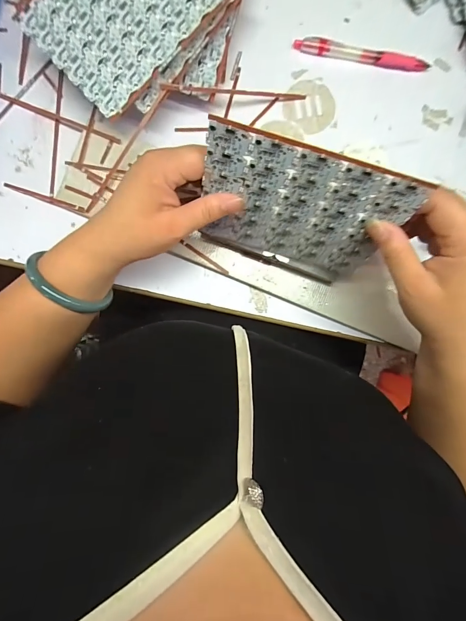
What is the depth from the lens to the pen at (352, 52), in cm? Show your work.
Edges: (293, 42), (429, 68)
Physical size across the line of sight ~ 14.2 cm
Size in the image = sqrt((429 - 293)**2 + (68 - 42)**2) = 138 px
Focal length ~ 320 px
Depth = focal length * physical size / size in the image = 320 * 14.2 / 138 = 32.9 cm
